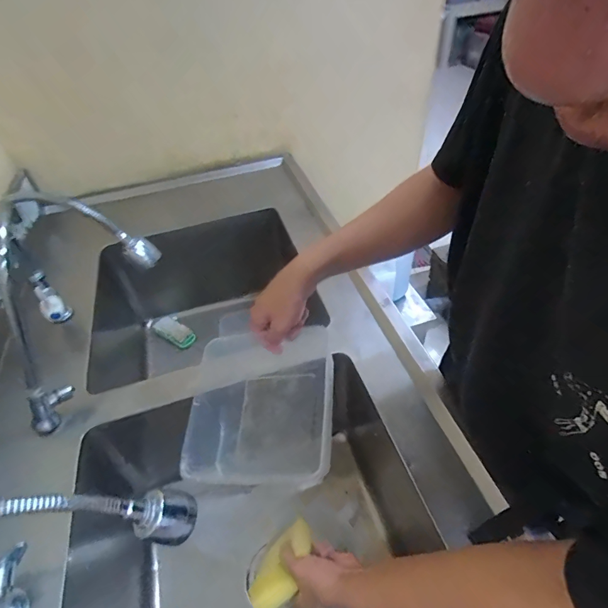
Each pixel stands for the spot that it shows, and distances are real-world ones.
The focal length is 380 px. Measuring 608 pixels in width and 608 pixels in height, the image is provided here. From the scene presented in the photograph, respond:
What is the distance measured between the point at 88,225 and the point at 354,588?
0.998 meters

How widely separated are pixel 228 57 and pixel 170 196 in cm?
40.8

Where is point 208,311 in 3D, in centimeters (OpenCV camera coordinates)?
(-28.9, 2.4, 115.3)

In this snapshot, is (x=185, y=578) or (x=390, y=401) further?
(x=185, y=578)

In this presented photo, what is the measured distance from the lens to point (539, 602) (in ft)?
0.977

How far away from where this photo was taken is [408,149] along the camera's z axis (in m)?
1.272

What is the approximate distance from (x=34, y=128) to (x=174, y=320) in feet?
1.860

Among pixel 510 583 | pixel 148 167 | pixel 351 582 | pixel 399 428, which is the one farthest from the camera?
pixel 148 167

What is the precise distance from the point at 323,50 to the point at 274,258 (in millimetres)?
634

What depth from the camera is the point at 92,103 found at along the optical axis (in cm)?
77.5

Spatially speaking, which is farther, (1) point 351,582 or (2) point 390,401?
(2) point 390,401

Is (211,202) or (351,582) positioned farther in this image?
(211,202)

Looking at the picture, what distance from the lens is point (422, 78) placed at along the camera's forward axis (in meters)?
1.142

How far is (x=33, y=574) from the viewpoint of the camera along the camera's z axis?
1.775 feet

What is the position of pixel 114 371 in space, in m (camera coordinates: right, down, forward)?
(-0.538, 0.191, 1.089)

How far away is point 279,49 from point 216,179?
402mm

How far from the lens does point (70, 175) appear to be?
3.279 feet

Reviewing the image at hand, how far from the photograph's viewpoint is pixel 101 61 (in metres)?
0.698

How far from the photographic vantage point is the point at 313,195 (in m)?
1.246

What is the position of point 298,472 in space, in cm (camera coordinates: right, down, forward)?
(-0.8, 23.4, 53.0)

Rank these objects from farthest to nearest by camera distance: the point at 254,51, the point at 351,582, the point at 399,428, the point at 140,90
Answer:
the point at 254,51, the point at 140,90, the point at 399,428, the point at 351,582

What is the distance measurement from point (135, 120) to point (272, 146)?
0.389m

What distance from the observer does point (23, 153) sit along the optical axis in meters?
0.793
